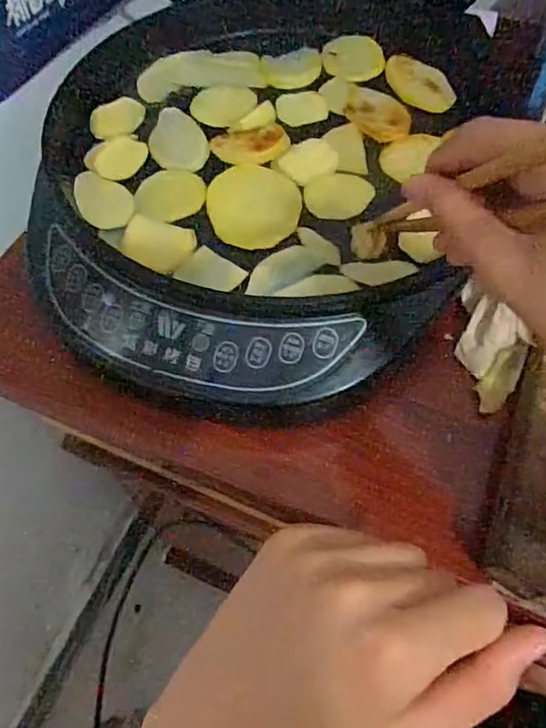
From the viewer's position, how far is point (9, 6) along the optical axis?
39.6cm

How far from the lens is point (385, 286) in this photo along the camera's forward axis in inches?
12.98

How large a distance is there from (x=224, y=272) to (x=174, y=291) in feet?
0.11

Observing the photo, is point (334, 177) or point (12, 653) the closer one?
point (334, 177)

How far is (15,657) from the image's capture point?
2.587 ft

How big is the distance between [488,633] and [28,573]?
2.503 ft

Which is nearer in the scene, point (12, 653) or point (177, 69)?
point (177, 69)

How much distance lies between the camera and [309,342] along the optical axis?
30.9 cm

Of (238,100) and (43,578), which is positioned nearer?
(238,100)

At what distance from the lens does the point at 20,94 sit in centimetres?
43.6

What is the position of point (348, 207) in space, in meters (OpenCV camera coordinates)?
(0.050, -0.103, 0.368)

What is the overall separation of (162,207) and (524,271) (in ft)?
0.82

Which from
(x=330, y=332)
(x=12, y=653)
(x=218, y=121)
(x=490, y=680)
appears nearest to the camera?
(x=490, y=680)

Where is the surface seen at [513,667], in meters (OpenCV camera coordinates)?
(0.078, 0.099, 0.182)

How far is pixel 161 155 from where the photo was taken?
39.5 centimetres

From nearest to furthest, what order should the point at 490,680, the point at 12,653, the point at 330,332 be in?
1. the point at 490,680
2. the point at 330,332
3. the point at 12,653

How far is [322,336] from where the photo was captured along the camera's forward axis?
1.018 feet

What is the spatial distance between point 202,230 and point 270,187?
0.189 feet

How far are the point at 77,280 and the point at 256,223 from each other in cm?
11.7

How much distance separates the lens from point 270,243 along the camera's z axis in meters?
0.36

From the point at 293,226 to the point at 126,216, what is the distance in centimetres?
10.9

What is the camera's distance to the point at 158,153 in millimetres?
396

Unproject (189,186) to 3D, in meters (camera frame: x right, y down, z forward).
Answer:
(-0.056, -0.120, 0.380)
